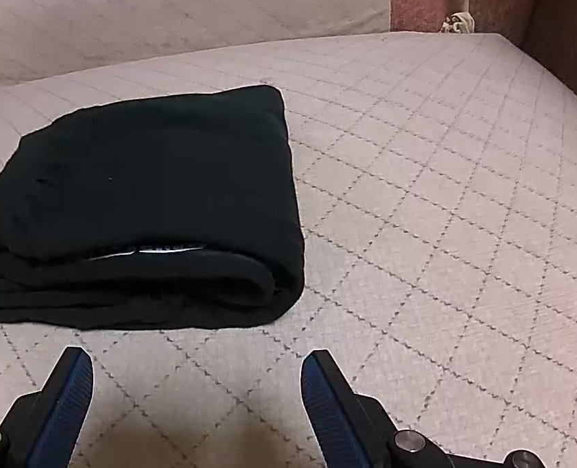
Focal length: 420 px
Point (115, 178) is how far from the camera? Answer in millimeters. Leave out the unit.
212

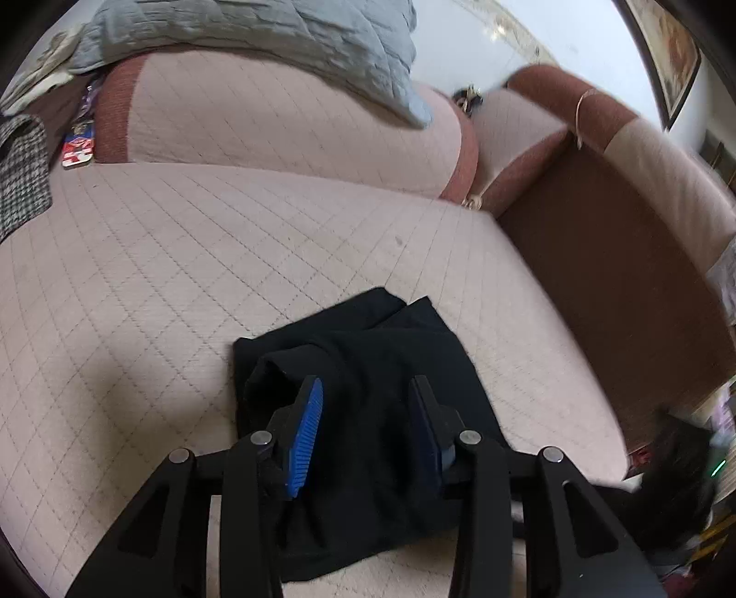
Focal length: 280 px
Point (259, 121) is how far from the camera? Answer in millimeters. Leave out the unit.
345

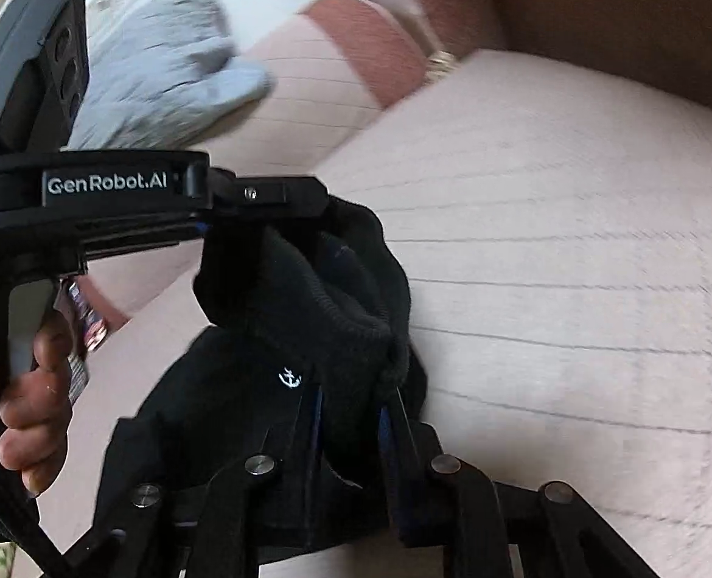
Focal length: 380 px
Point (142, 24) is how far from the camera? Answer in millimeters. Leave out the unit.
497

